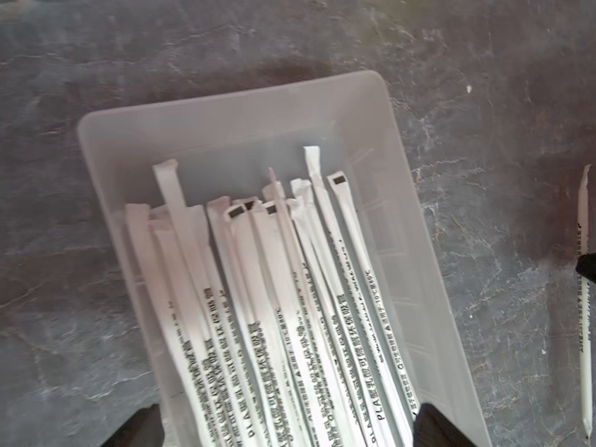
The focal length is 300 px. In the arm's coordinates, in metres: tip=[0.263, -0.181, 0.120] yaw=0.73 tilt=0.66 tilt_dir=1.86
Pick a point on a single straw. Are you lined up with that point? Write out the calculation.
Single straw: pixel (584, 318)
Spot straight below the gripper: (235, 353)
Gap right in the image ≈ 0.363 m
Gap up in the image ≈ 0.009 m
Image right, in the arm's axes = (cos(yaw), sin(yaw)) = (cos(0.73), sin(0.73)) = (0.745, 0.667)
Image up, in the arm's axes = (-sin(yaw), cos(yaw)) = (-0.667, 0.745)
Move = gap right · image right + gap up · image up = 0.363 · (0.745, 0.667) + 0.009 · (-0.667, 0.745) = (0.264, 0.249) m
New position = tip + move = (0.263, -0.181) + (0.264, 0.249) = (0.527, 0.068) m
Distance to move = √(0.264² + 0.249²) = 0.363 m
Lined up (within 0.02 m)? 0.363 ≥ 0.02, so no
